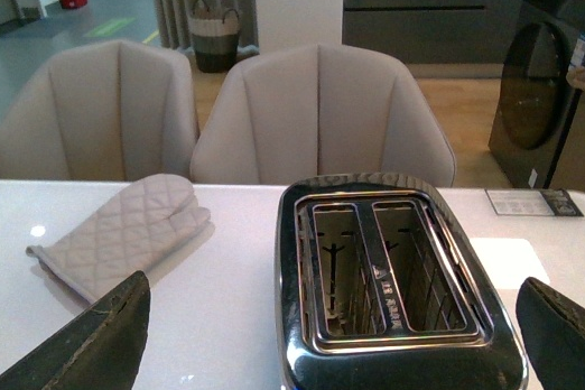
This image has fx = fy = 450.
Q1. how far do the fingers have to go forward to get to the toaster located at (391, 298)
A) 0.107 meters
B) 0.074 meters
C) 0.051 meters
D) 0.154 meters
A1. D

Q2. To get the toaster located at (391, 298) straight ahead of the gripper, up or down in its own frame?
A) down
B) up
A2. A

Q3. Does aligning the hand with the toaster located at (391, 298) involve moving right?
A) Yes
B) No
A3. A

